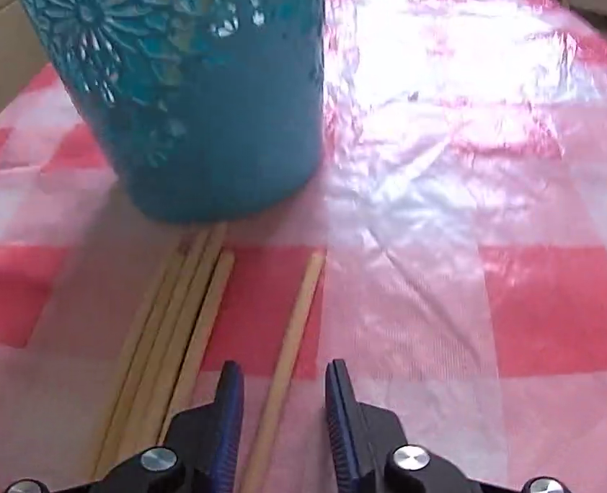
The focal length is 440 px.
Kindly provide the distance between the red-and-white checked table near (535, 290) and pixel (67, 107).
Answer: 31.1 centimetres
